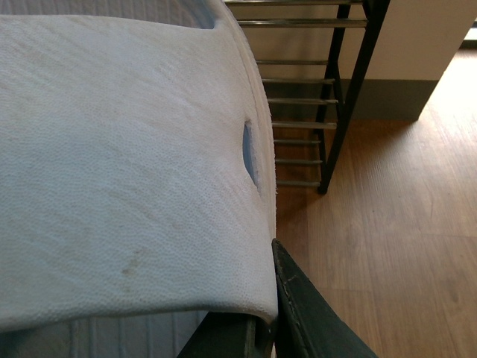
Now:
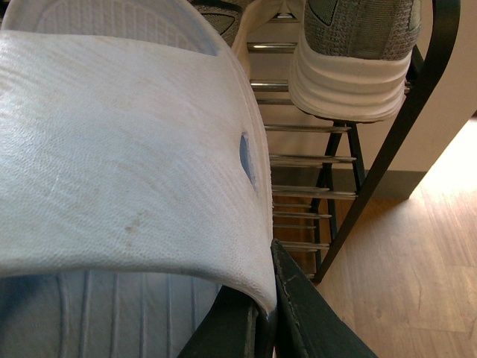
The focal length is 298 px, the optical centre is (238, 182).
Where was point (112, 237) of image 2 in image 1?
moved
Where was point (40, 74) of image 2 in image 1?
moved
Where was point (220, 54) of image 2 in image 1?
moved
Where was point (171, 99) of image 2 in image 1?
moved
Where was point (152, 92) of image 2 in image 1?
moved
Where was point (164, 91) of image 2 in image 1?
moved
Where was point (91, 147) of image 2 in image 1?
moved
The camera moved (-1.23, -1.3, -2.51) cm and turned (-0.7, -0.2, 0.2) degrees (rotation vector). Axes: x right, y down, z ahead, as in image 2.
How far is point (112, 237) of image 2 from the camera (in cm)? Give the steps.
Match in image 1: it moved, so can't triangulate
Depth by eye: about 5.6 cm
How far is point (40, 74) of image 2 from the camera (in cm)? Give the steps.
Match in image 1: it moved, so can't triangulate
Depth by eye: about 6.7 cm
